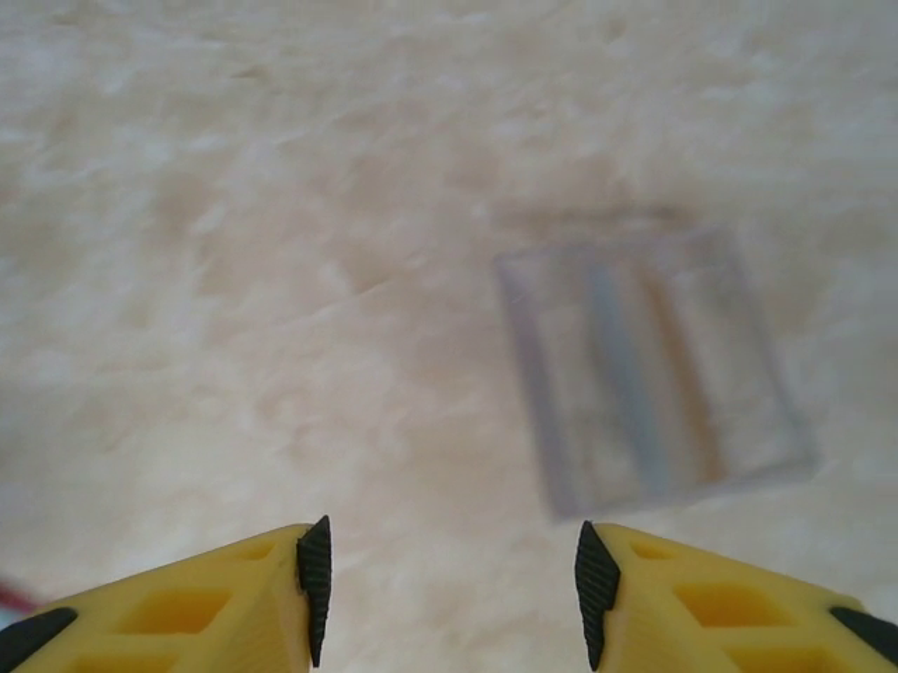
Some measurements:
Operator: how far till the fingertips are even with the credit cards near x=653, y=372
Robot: 158 millimetres
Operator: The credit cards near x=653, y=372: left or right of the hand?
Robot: right
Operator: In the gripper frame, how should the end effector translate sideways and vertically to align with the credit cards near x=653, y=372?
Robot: right by 96 millimetres, down by 53 millimetres
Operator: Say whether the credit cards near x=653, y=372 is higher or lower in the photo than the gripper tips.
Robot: higher
